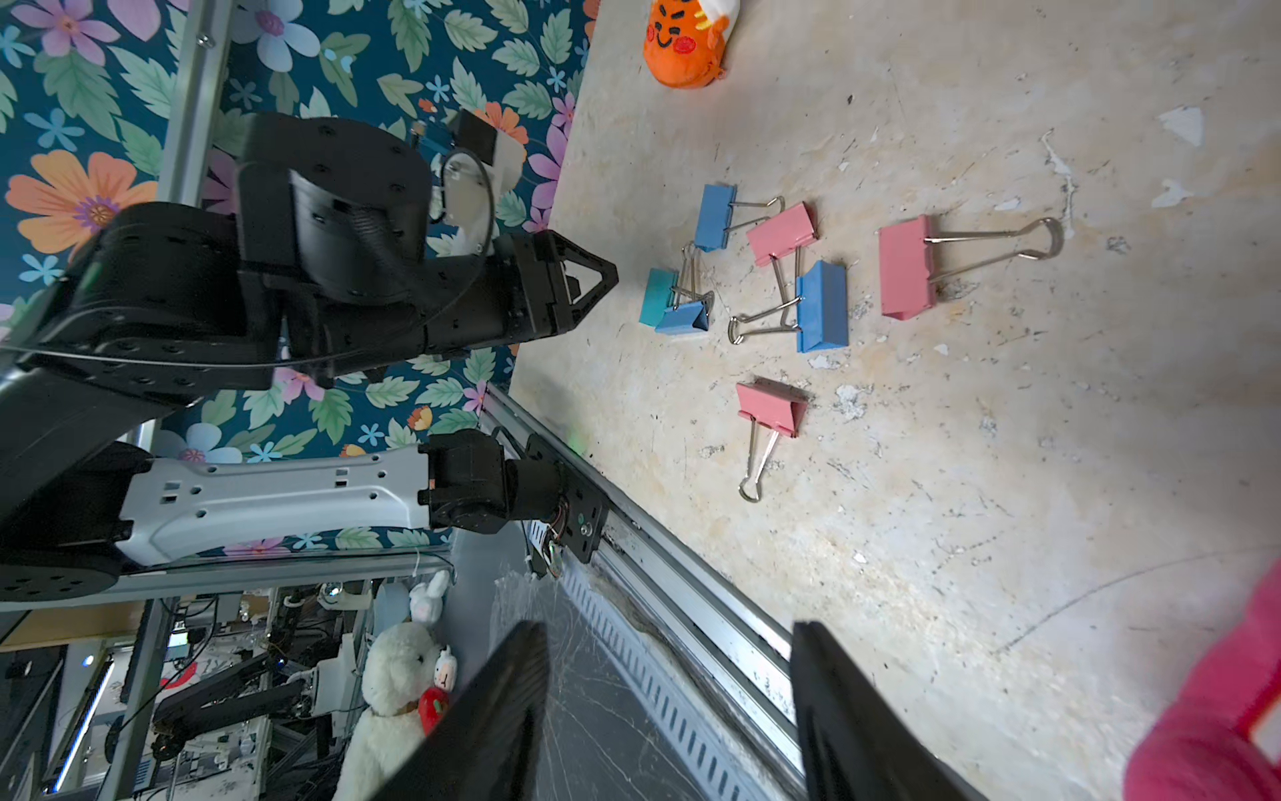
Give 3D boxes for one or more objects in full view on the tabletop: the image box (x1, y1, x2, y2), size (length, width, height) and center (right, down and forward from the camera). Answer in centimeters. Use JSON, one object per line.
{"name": "blue binder clip", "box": [797, 260, 849, 353], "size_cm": [5.1, 3.1, 2.1], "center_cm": [11.8, -5.5, 28.8]}

